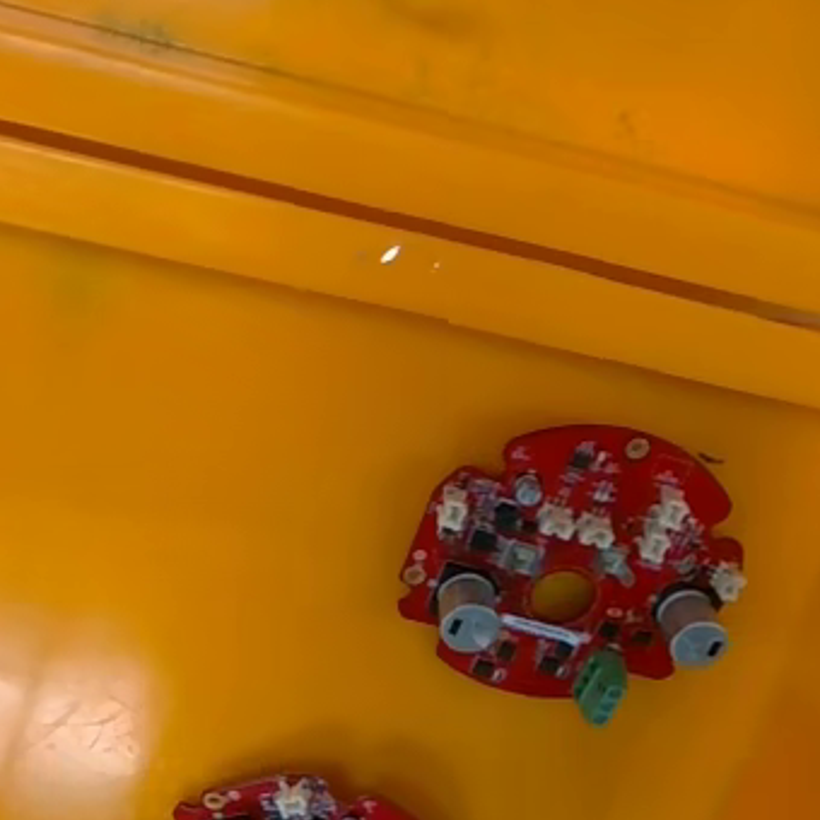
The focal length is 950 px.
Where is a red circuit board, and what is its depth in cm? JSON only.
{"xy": [505, 522], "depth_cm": 25.3}
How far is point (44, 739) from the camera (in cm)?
28.0
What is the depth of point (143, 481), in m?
0.255
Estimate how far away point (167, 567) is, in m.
0.264
